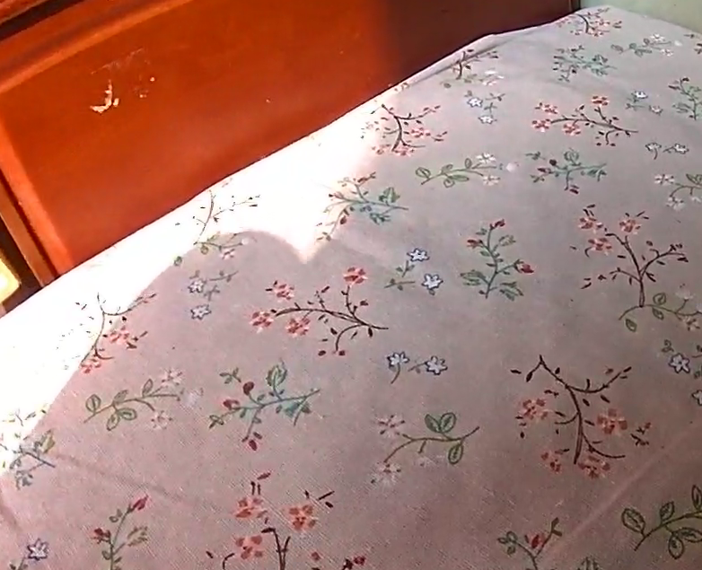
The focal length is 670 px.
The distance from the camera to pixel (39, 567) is 0.211 m.
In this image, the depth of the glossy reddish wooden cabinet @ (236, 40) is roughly 0.356 m.
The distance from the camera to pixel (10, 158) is 0.311 m.
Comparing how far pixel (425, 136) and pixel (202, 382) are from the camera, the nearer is pixel (202, 382).
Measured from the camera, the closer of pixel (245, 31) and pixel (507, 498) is pixel (507, 498).
